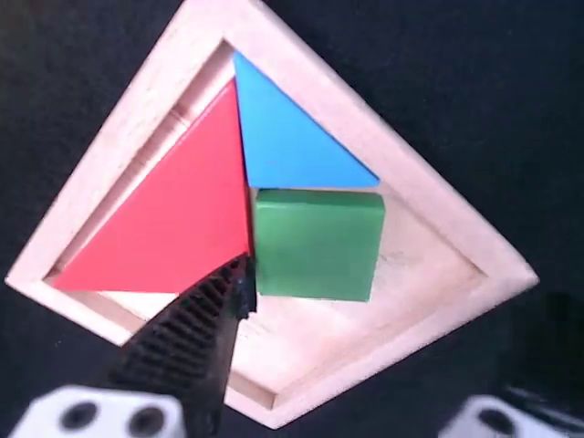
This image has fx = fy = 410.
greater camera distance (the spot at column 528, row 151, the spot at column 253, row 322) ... The spot at column 253, row 322
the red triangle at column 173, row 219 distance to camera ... 13cm
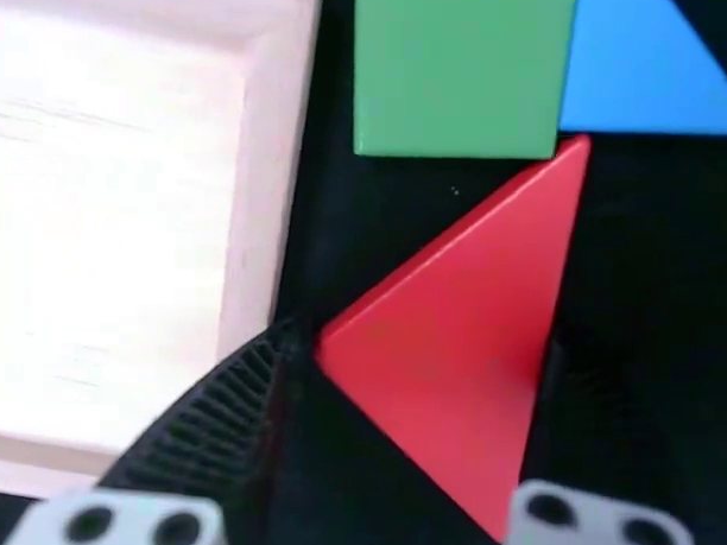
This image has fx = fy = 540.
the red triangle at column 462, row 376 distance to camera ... 12cm
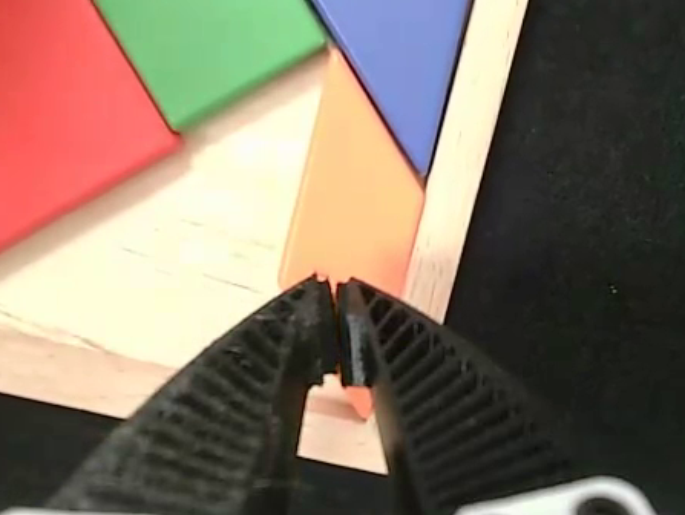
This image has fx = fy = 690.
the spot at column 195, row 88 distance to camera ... 14cm
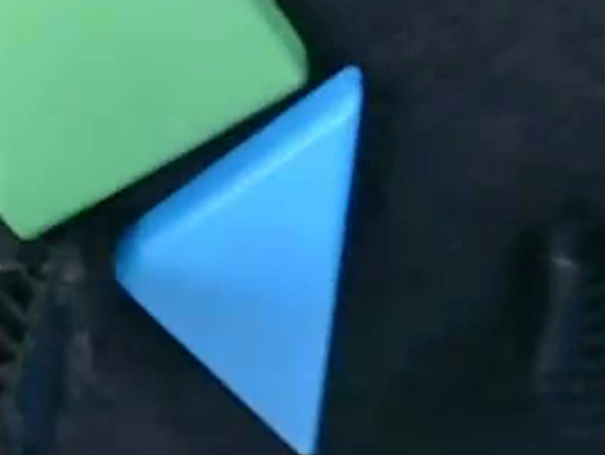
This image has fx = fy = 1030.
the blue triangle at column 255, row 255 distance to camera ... 12cm
